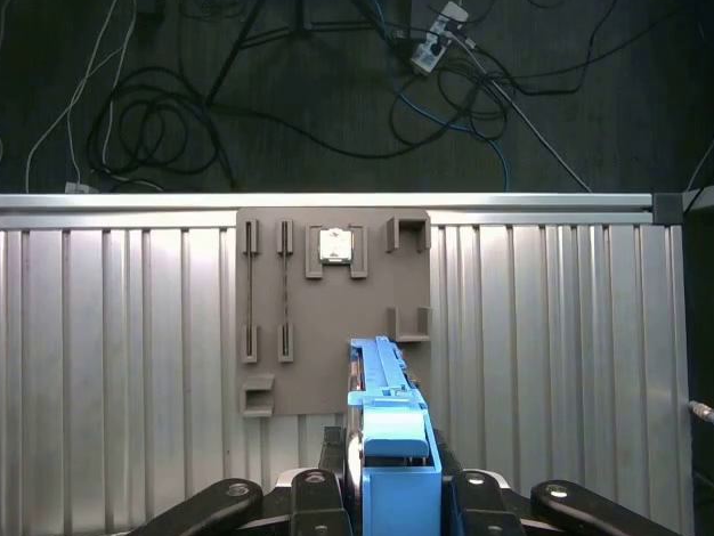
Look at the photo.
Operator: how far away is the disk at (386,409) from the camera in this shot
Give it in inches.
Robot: roughly 4.9in
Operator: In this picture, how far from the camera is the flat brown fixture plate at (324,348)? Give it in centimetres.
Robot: roughly 47.6cm
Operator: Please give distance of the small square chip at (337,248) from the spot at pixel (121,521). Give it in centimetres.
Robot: roughly 35.9cm
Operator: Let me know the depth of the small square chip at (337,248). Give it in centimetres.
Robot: roughly 47.1cm
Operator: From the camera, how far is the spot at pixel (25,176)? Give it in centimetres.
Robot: roughly 123.5cm
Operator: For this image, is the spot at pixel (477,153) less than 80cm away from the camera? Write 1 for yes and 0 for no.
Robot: 0
